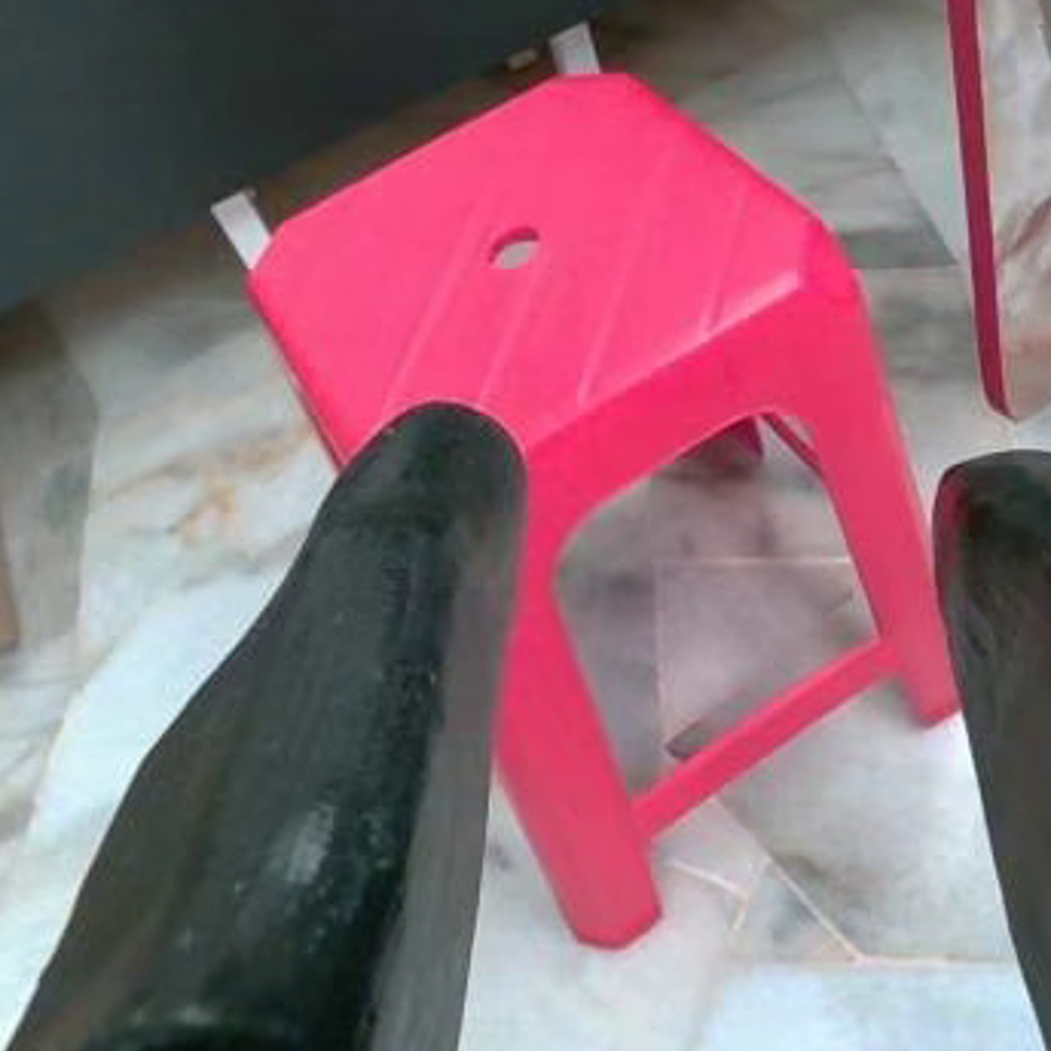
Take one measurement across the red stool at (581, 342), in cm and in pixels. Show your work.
Physical size ≈ 44.4 cm
Endpoints: (470, 122), (783, 741)
Apparent size = √((783 − 470)² + (741 − 122)²) = 694 px
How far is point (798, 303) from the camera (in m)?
0.62
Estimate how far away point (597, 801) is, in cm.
73.3
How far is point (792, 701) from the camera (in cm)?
81.0
